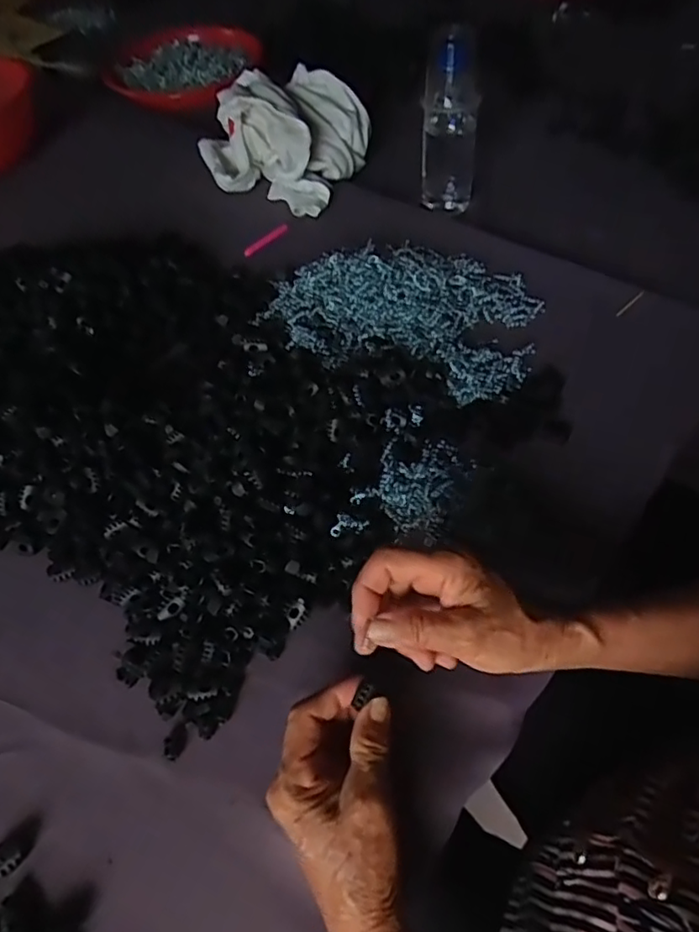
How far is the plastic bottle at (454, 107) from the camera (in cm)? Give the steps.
Endpoints: (458, 23), (441, 211)
Actual span ≈ 20.9 cm
Span in pixels = √((458 - 441)² + (211 - 23)²) = 189 px
Focal length ≈ 620 px
Distance from the camera = focal length · actual span / span in pixels = 620 · 20.9 / 189 = 68.6 cm
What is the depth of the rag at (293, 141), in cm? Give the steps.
Endpoints: (198, 142), (369, 142)
Actual span ≈ 21.1 cm
Span in pixels = 369 - 198 = 171 px
Distance from the camera = focal length · actual span / span in pixels = 620 · 21.1 / 171 = 76.5 cm
